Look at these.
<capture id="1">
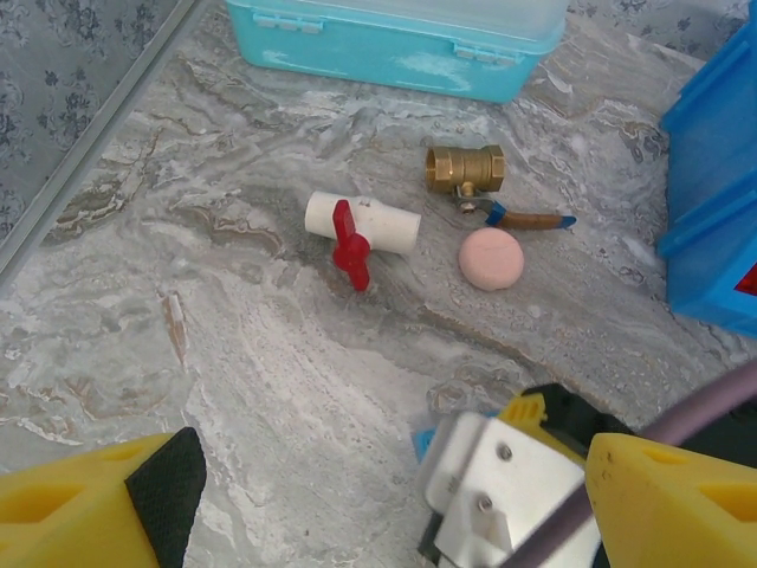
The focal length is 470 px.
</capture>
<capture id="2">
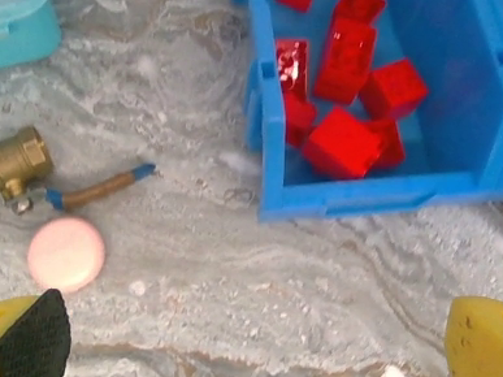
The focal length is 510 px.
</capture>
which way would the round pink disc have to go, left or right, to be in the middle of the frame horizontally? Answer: right
